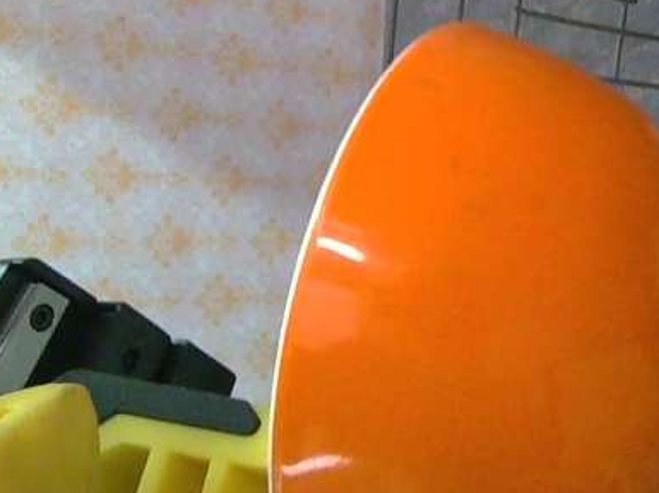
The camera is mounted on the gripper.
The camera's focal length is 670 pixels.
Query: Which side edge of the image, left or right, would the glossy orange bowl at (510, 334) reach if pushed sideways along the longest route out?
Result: left
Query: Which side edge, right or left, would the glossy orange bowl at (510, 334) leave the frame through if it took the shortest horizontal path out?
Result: right
